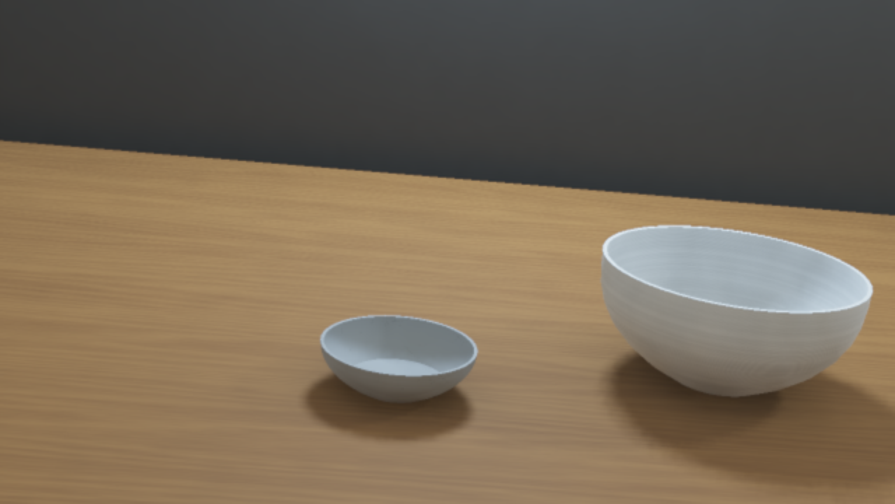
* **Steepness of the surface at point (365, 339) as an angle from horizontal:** 53 deg
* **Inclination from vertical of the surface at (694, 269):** 18 deg
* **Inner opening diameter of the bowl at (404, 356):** 8.0 cm
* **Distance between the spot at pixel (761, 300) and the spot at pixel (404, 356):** 23.2 cm
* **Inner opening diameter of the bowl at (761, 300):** 14.6 cm
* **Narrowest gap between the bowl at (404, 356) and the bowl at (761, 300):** 8.1 cm
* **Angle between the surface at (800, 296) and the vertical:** 22 deg
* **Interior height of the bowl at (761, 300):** 6.7 cm
